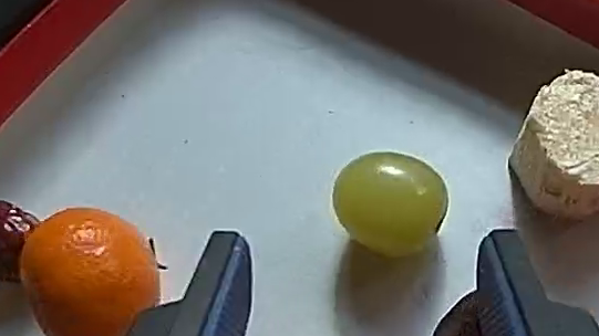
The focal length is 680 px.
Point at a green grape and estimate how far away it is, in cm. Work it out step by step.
Pixel: (389, 198)
Edges: (335, 180), (441, 224)
Apparent size = sqrt((441 - 335)**2 + (224 - 180)**2) = 115 px
Physical size ~ 2.5 cm
Distance from the camera = focal length * physical size / apparent size = 680 * 2.5 / 115 = 14.8 cm
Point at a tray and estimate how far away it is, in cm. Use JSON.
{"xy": [285, 23], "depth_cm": 20.2}
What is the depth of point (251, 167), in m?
0.178
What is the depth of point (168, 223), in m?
0.172
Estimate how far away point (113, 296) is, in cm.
13.7
